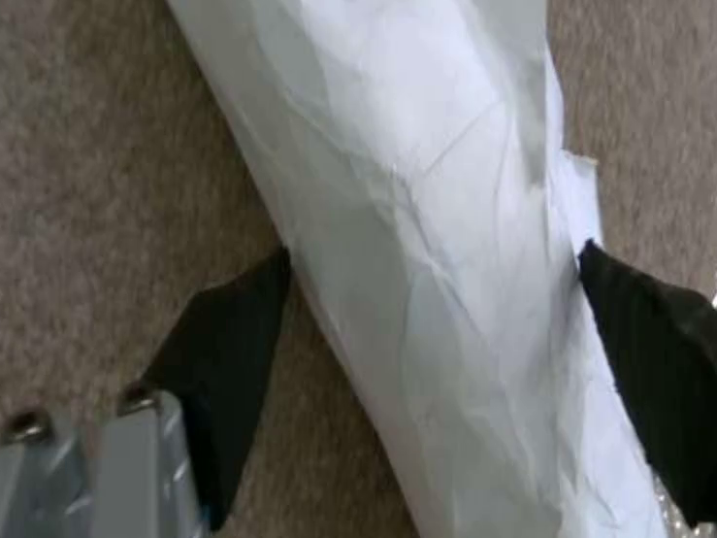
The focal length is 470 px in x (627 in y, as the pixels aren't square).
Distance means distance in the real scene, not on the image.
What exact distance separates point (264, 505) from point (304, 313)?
4.5cm

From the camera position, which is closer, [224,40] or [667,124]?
[224,40]

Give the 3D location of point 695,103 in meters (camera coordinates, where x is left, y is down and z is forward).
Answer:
(-0.155, -0.057, 0.205)

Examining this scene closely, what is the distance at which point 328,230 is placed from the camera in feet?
0.39

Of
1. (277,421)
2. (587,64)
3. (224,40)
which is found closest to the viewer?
(224,40)

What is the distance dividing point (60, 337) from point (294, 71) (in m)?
0.08

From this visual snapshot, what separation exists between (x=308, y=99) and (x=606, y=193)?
0.14m

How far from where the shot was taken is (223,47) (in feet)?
0.40

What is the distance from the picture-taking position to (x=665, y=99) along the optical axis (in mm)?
198

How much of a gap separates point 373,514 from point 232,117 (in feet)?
0.33

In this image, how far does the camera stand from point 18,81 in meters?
0.13

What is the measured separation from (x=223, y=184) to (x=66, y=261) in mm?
43

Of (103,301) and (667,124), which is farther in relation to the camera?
(667,124)

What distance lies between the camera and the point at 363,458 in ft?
0.50

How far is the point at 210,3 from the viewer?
117 mm

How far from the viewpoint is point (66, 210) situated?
0.13m

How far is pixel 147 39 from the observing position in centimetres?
13.6

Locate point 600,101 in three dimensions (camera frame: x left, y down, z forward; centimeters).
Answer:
(-10.0, -5.2, 18.7)

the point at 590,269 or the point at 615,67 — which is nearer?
the point at 590,269

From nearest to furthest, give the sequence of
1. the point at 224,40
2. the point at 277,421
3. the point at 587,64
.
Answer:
the point at 224,40
the point at 277,421
the point at 587,64

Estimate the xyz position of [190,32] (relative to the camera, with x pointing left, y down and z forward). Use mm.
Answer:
(44, -46, 128)

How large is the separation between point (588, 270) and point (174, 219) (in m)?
0.12

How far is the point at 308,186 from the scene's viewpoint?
118 mm
